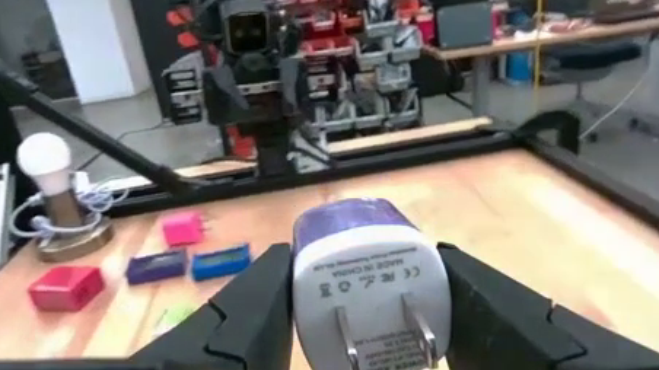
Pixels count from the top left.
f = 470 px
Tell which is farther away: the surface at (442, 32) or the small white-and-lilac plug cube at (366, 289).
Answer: The surface at (442, 32)
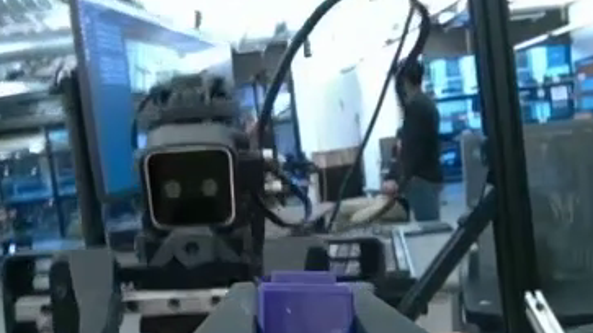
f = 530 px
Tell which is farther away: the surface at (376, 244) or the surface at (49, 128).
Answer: The surface at (49, 128)
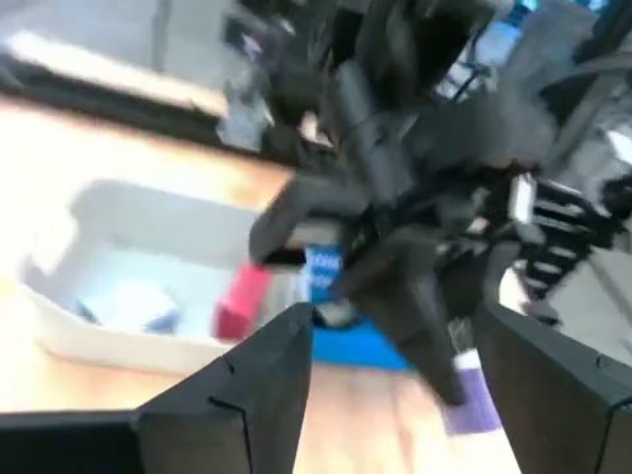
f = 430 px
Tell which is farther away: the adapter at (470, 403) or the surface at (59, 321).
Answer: The surface at (59, 321)
